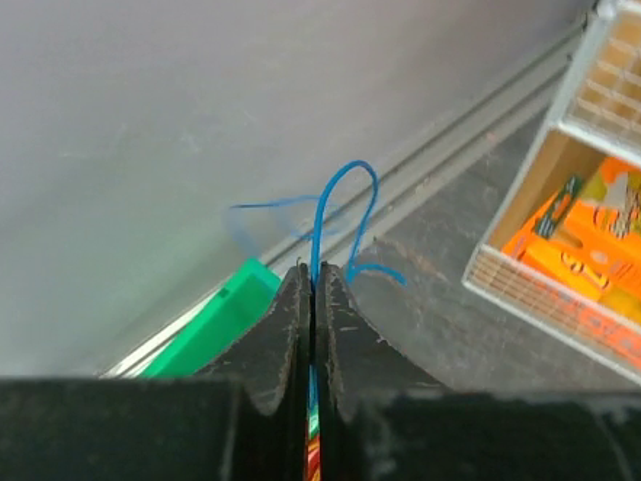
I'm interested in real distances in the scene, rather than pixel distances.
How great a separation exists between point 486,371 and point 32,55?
0.39m

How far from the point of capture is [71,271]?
0.39m

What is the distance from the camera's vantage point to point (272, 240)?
56.2 centimetres

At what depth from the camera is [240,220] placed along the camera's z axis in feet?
1.62

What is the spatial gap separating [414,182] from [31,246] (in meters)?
0.35

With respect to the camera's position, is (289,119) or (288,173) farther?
(288,173)

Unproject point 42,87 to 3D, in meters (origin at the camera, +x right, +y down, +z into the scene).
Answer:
(-0.137, -0.075, 0.276)

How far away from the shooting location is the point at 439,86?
1.835 feet

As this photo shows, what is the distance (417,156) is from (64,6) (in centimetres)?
40.6

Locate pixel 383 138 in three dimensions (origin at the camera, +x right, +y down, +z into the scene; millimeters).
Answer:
(62, -101, 558)

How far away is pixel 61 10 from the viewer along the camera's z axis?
0.25 m

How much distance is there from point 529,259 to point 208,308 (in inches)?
9.91

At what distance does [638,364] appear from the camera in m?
0.44

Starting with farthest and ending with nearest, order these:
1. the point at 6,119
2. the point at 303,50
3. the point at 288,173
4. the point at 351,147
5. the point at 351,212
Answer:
the point at 351,212 > the point at 351,147 > the point at 288,173 > the point at 303,50 > the point at 6,119

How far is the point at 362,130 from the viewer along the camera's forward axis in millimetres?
520

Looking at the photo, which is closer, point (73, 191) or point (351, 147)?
point (73, 191)

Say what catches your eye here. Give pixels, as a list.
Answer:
- thin blue cable [320, 217]

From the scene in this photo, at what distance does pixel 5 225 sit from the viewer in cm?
32.4
